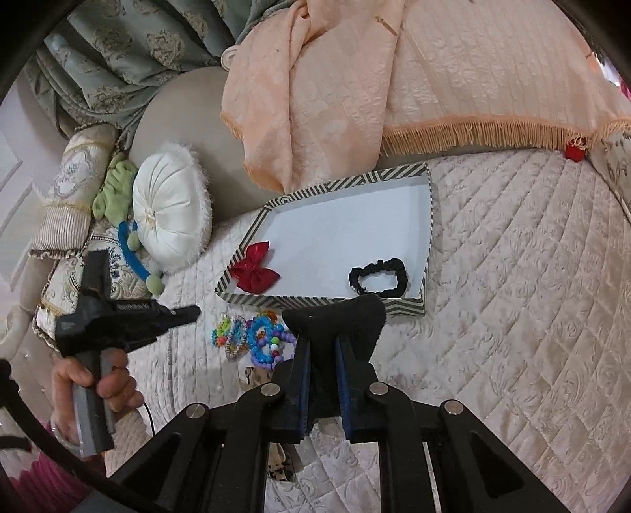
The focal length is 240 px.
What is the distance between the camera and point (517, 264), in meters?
0.189 meters
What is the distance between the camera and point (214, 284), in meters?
0.485 meters
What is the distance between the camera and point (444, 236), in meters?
0.260 meters
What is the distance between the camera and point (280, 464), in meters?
0.168 meters
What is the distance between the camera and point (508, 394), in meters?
0.135 meters
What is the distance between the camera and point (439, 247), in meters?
0.255 meters
